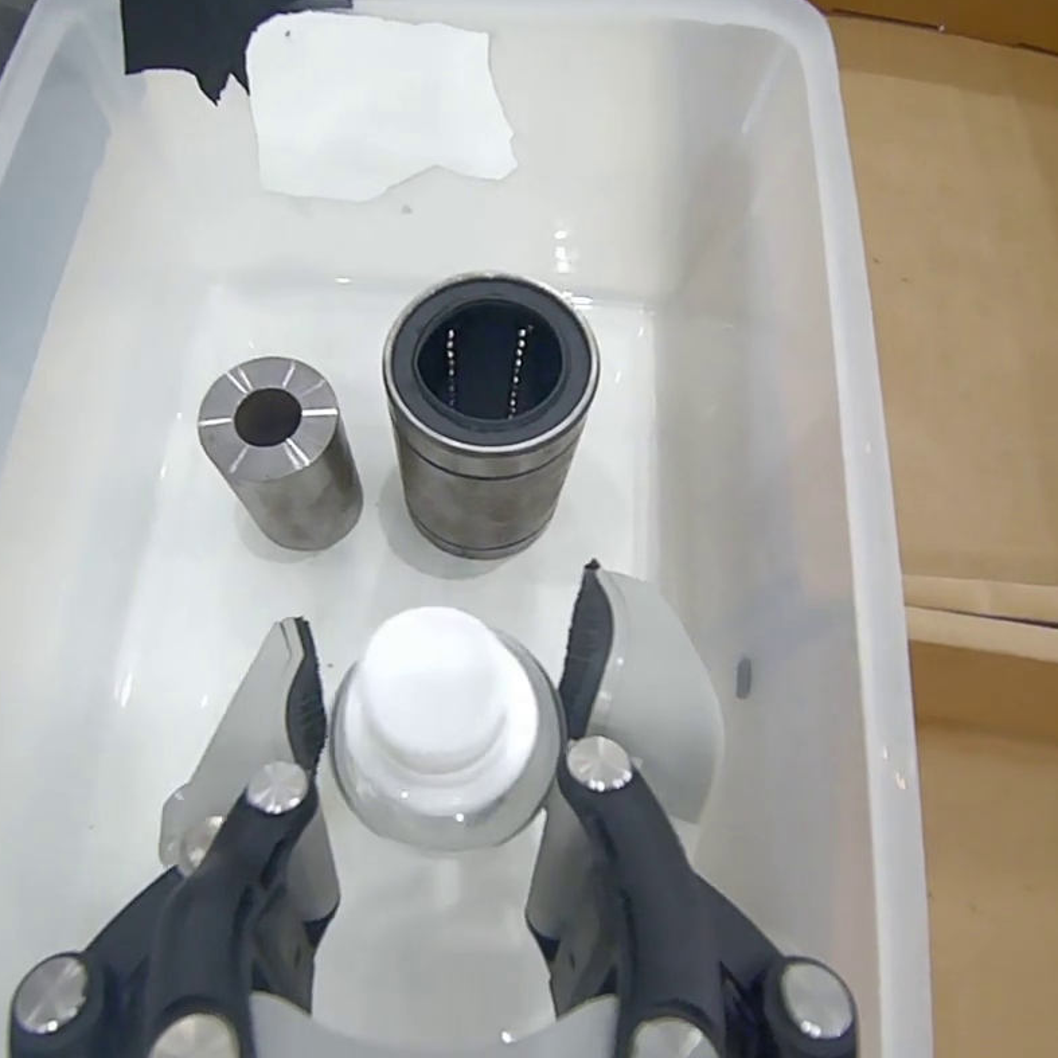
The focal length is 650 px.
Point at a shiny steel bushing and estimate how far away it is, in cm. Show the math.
Location: (273, 434)
Edges: (231, 368), (348, 531)
Size in the image = √((348 − 231)² + (531 − 368)²) = 201 px
Physical size ≈ 5.8 cm
Depth = focal length × physical size ÷ size in the image = 650 × 5.8 ÷ 201 = 18.8 cm
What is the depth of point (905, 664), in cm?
10.5
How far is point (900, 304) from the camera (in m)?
0.236
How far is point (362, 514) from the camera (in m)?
0.220
